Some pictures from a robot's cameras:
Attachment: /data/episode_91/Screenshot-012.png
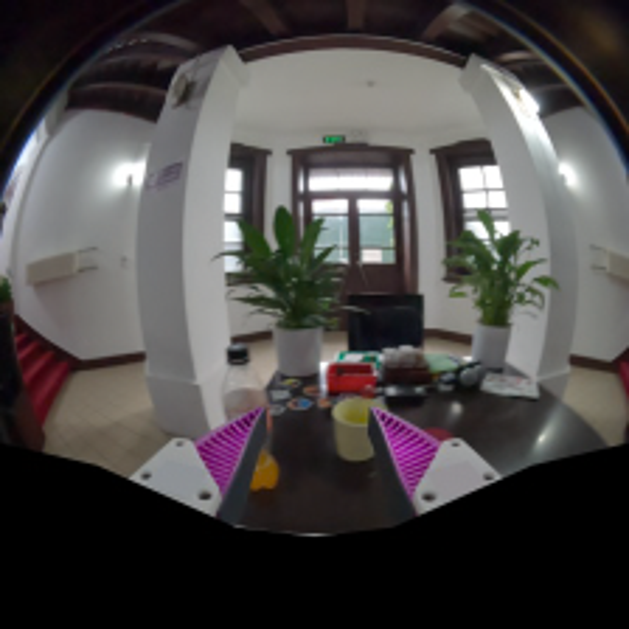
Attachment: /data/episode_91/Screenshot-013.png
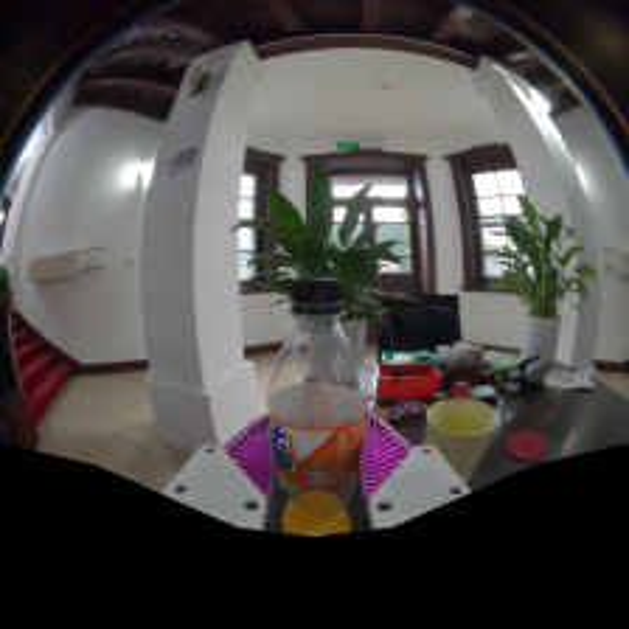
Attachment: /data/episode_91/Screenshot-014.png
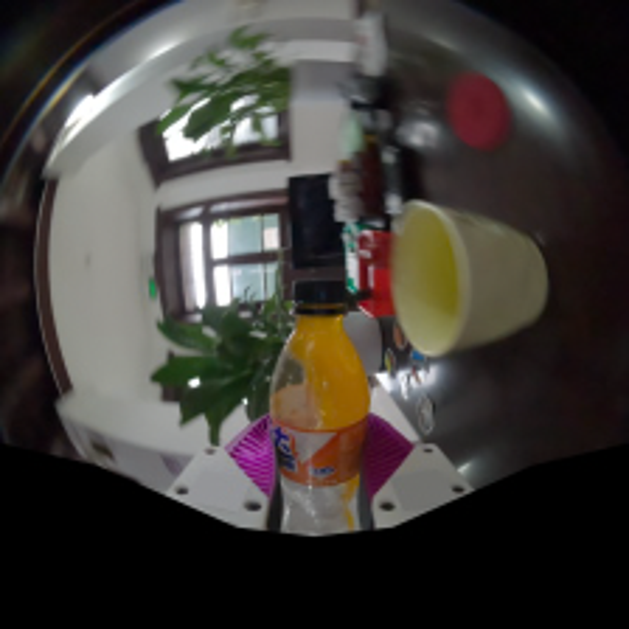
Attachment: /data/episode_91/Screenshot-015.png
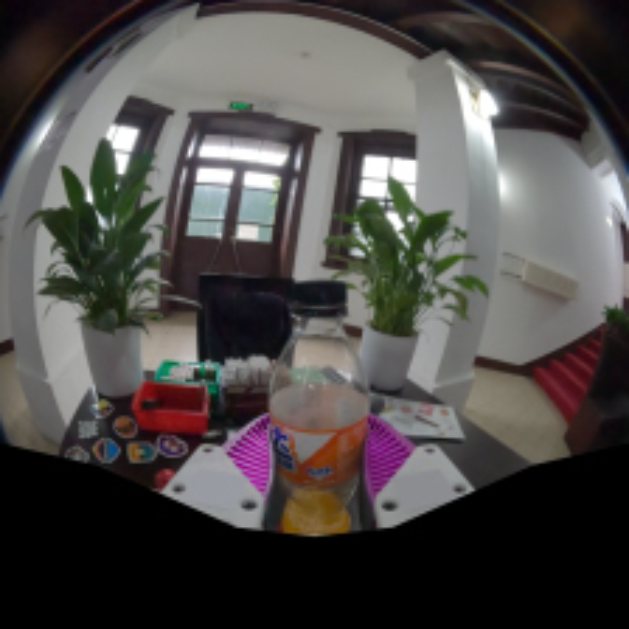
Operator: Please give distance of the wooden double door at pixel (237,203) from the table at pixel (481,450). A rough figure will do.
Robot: The estimated distance from the table at pixel (481,450) to the wooden double door at pixel (237,203) is 3.7m.
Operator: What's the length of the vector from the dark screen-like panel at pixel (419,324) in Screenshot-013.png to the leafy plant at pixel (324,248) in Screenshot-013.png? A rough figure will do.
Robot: A straight line from the dark screen-like panel at pixel (419,324) in Screenshot-013.png to the leafy plant at pixel (324,248) in Screenshot-013.png would be 0.7m long.
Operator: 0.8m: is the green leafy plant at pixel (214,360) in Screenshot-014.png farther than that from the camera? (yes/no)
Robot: No.
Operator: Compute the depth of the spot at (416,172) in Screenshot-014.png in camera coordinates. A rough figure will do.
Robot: From where the picture was taken, the spot at (416,172) in Screenshot-014.png is about 0.3m away.
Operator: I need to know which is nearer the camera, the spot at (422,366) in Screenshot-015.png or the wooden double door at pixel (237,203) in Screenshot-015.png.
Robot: Of the spot at (422,366) in Screenshot-015.png and the wooden double door at pixel (237,203) in Screenshot-015.png, the lower depth value goes to the spot at (422,366) in Screenshot-015.png.
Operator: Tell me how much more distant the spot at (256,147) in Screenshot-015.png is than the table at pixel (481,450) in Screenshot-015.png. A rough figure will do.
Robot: The range offset of the spot at (256,147) in Screenshot-015.png beyond the table at pixel (481,450) in Screenshot-015.png is 2.6m.
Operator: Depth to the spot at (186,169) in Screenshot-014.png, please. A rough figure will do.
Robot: Measured from the camera, the spot at (186,169) in Screenshot-014.png is 2.7m away.
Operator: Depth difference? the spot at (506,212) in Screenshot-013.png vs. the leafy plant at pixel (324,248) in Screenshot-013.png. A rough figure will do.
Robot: Relative to the leafy plant at pixel (324,248) in Screenshot-013.png, the spot at (506,212) in Screenshot-013.png is further back by 1.8m.
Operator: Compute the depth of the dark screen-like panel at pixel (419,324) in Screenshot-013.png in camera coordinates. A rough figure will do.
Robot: The range from the camera to the dark screen-like panel at pixel (419,324) in Screenshot-013.png is 1.1m.
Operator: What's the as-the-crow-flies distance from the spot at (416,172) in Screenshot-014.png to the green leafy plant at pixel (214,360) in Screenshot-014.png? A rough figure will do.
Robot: Between the spot at (416,172) in Screenshot-014.png and the green leafy plant at pixel (214,360) in Screenshot-014.png, the distance is 0.6m.
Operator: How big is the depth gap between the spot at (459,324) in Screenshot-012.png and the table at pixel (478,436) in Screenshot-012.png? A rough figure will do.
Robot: The depth of the spot at (459,324) in Screenshot-012.png minus the depth of the table at pixel (478,436) in Screenshot-012.png comes out to 2.8m.
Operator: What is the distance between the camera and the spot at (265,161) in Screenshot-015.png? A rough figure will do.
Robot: The estimated depth of the spot at (265,161) in Screenshot-015.png from the camera is 3.1m.
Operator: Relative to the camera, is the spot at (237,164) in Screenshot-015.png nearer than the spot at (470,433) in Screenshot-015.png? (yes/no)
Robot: No.
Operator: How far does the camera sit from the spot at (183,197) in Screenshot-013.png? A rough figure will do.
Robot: The depth of the spot at (183,197) in Screenshot-013.png is 1.0m.
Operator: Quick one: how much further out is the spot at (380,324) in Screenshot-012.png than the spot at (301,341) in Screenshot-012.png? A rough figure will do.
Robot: The distance from the camera to the spot at (380,324) in Screenshot-012.png exceeds that to the spot at (301,341) in Screenshot-012.png by 0.5m.
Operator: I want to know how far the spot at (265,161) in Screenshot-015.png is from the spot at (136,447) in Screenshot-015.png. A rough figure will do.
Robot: The distance of the spot at (265,161) in Screenshot-015.png from the spot at (136,447) in Screenshot-015.png is about 3.8m.
